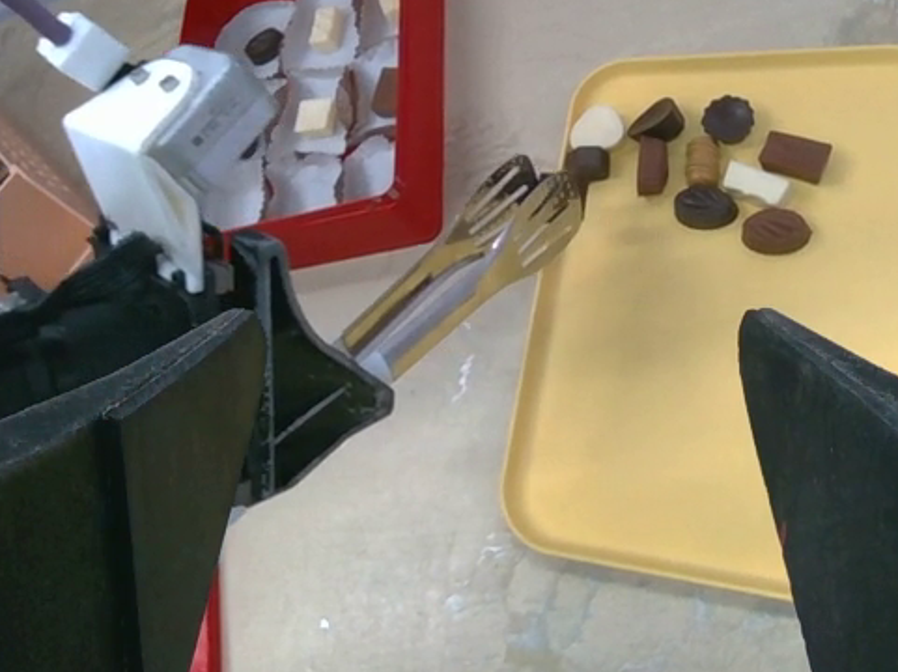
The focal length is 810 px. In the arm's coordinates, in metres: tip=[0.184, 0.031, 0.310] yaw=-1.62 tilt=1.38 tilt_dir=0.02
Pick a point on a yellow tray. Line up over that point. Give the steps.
Yellow tray: at (633, 476)
Where the gripper would land: (721, 534)
Gap right in the picture ≈ -0.042 m
Gap up in the picture ≈ 0.031 m
Picture right, in the arm's axes = (cos(yaw), sin(yaw)) = (cos(-1.62), sin(-1.62)) = (-0.049, -0.999)
Picture up, in the arm's axes = (-sin(yaw), cos(yaw)) = (0.999, -0.049)
Move = gap right × picture right + gap up × picture up = -0.042 × (-0.049, -0.999) + 0.031 × (0.999, -0.049) = (0.033, 0.040) m
Goal = tip + move = (0.184, 0.031) + (0.033, 0.040) = (0.217, 0.071) m
Length of the move = √(0.033² + 0.040²) = 0.052 m
Lined up before the move (within 0.02 m)? 0.052 ≥ 0.02, so no
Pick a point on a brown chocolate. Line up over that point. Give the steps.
Brown chocolate: at (792, 155)
Where the gripper would land: (721, 534)
Gap right in the picture ≈ 0.066 m
Gap up in the picture ≈ 0.196 m
Picture right, in the arm's axes = (cos(yaw), sin(yaw)) = (cos(-1.62), sin(-1.62)) = (-0.049, -0.999)
Picture up, in the arm's axes = (-sin(yaw), cos(yaw)) = (0.999, -0.049)
Move = gap right × picture right + gap up × picture up = 0.066 × (-0.049, -0.999) + 0.196 × (0.999, -0.049) = (0.193, -0.076) m
Goal = tip + move = (0.184, 0.031) + (0.193, -0.076) = (0.377, -0.045) m
Length of the move = √(0.193² + (-0.076)²) = 0.207 m
Lined up before the move (within 0.02 m)? 0.207 ≥ 0.02, so no
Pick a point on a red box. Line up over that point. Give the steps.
Red box: at (391, 221)
Where the gripper would land: (721, 534)
Gap right in the picture ≈ -0.176 m
Gap up in the picture ≈ 0.192 m
Picture right, in the arm's axes = (cos(yaw), sin(yaw)) = (cos(-1.62), sin(-1.62)) = (-0.049, -0.999)
Picture up, in the arm's axes = (-sin(yaw), cos(yaw)) = (0.999, -0.049)
Move = gap right × picture right + gap up × picture up = -0.176 × (-0.049, -0.999) + 0.192 × (0.999, -0.049) = (0.200, 0.166) m
Goal = tip + move = (0.184, 0.031) + (0.200, 0.166) = (0.384, 0.197) m
Length of the move = √(0.200² + 0.166²) = 0.260 m
Lined up before the move (within 0.02 m)? 0.260 ≥ 0.02, so no
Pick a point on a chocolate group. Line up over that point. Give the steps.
Chocolate group: at (704, 206)
Where the gripper would land: (721, 534)
Gap right in the picture ≈ 0.014 m (measured parallel to the ground, though from here the point appears left of the landing spot)
Gap up in the picture ≈ 0.174 m
Picture right, in the arm's axes = (cos(yaw), sin(yaw)) = (cos(-1.62), sin(-1.62)) = (-0.049, -0.999)
Picture up, in the arm's axes = (-sin(yaw), cos(yaw)) = (0.999, -0.049)
Move = gap right × picture right + gap up × picture up = 0.014 × (-0.049, -0.999) + 0.174 × (0.999, -0.049) = (0.173, -0.023) m
Goal = tip + move = (0.184, 0.031) + (0.173, -0.023) = (0.357, 0.008) m
Length of the move = √(0.173² + (-0.023)²) = 0.175 m
Lined up before the move (within 0.02 m)? 0.175 ≥ 0.02, so no
